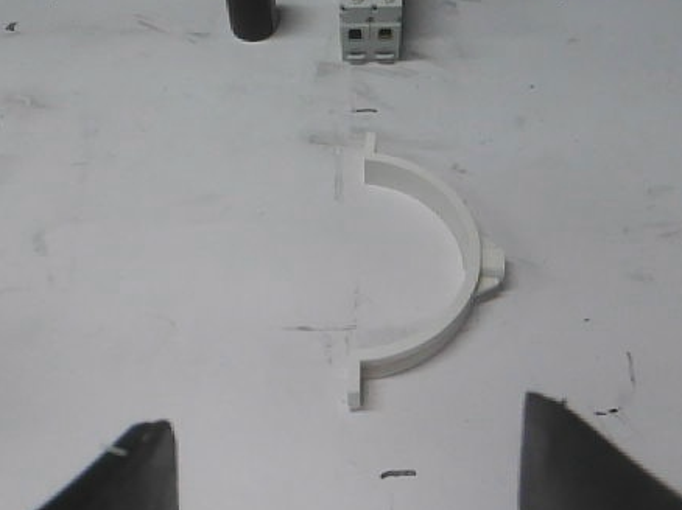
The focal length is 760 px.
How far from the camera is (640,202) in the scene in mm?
406

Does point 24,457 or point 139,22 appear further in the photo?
point 139,22

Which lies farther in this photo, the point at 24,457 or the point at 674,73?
the point at 674,73

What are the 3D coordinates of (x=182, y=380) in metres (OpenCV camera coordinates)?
(-0.074, 0.059, 0.359)

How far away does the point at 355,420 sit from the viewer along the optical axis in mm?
346

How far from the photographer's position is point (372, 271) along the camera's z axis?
15.33 inches

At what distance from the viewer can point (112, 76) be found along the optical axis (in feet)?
1.542

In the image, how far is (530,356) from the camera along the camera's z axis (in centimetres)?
36.0

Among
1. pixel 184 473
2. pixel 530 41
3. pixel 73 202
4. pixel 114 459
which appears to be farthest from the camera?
pixel 530 41

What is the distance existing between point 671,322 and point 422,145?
160mm

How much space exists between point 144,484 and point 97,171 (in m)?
0.357

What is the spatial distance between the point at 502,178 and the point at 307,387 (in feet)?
0.525

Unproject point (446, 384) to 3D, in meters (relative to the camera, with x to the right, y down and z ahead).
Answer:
(0.049, 0.060, 0.354)

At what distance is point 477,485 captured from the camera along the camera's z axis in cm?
32.8

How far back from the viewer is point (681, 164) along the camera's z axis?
1.376ft

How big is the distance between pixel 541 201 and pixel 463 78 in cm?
9.8

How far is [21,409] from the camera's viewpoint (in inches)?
13.89

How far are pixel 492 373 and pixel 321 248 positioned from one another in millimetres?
108

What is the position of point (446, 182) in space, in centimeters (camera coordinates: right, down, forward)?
(5.7, -3.9, 41.9)

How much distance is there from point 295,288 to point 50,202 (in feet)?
0.477

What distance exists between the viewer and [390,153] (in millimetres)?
431

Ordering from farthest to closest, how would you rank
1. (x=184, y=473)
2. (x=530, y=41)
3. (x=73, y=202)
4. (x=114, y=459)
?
(x=530, y=41) > (x=73, y=202) > (x=184, y=473) > (x=114, y=459)

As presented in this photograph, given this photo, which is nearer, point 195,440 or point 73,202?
point 195,440
